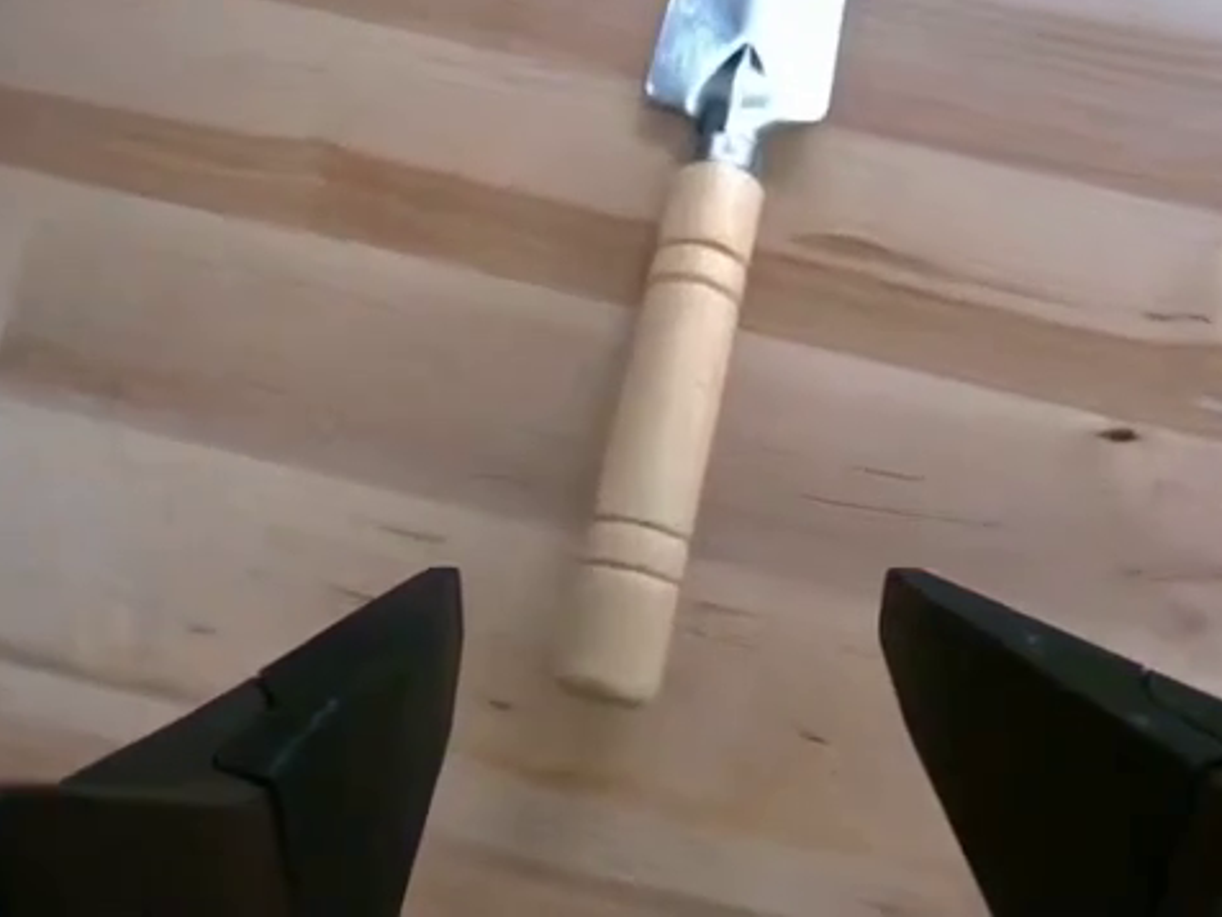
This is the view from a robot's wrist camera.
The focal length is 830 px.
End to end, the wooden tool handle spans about 102mm.
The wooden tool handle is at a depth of 151mm.
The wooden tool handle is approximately 18mm in width.
